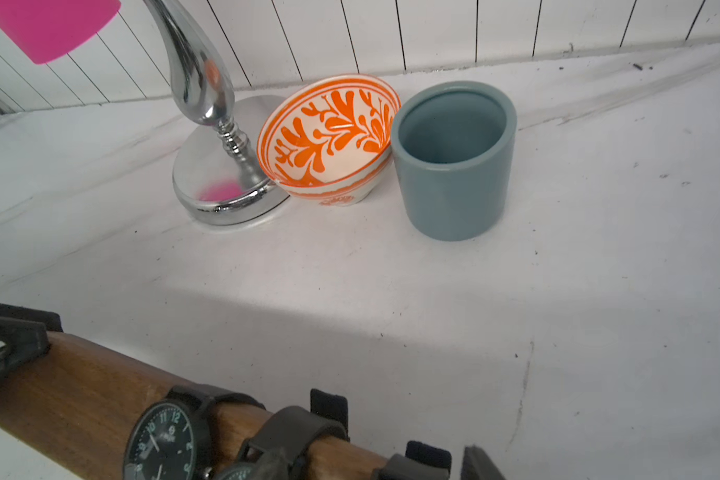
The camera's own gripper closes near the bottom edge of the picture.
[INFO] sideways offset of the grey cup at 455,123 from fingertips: Right by 5.7 centimetres.
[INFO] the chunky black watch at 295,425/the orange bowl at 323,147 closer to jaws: The chunky black watch.
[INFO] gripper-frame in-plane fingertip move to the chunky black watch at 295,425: Left by 3.0 centimetres, then down by 2.5 centimetres.
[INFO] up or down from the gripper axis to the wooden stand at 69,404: Down.
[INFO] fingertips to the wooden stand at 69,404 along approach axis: 6.0 centimetres.
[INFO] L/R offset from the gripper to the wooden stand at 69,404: Left by 14.6 centimetres.
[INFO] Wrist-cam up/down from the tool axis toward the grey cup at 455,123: Up.
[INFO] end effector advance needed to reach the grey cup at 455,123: 19.6 centimetres.
